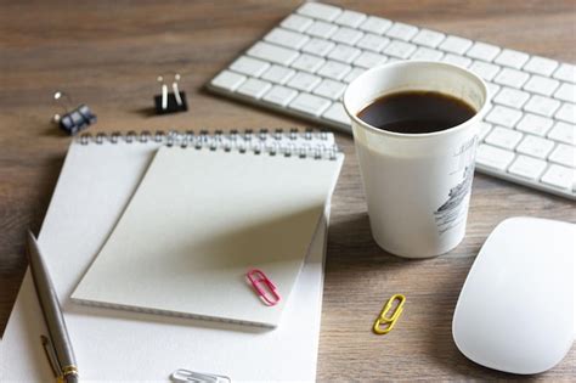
> Report the point-to-point distance between the black binder clip at 73,116 and the pen clip at 51,355. In m, please. Answer in JSON.
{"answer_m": 0.20}
> Estimate the camera's range to the keyboard key at 272,54. In m, please. Answer in JSON.
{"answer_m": 0.85}
> Not the pixel distance, the real one: how far is the spiral notebook at 213,231 from point 86,134? In m, please. Answer in JSON.
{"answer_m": 0.13}
> How far away does the yellow paper clip at 389,319 sit from the point where this was shot? In m, please. Answer in JSON.
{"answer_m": 0.66}
> Distance from the white paper coffee cup at 417,161 to the yellow paper clip at 389,319? In m, please. Answer in JSON.
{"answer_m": 0.08}
